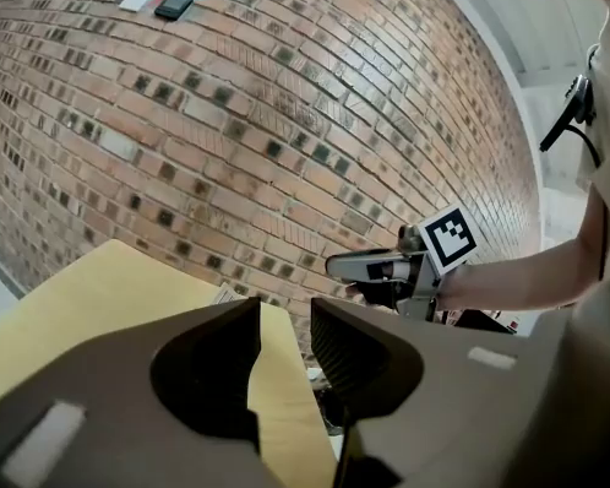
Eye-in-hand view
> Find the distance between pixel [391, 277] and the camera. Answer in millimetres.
roughly 226 millimetres
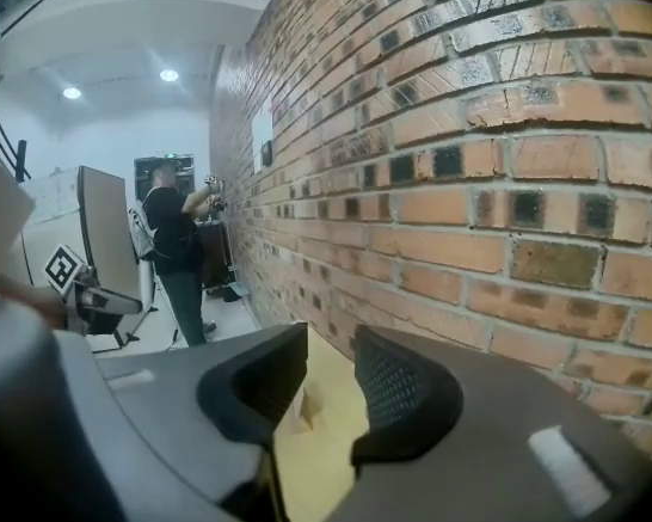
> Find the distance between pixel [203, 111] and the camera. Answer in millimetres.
roughly 3421 millimetres
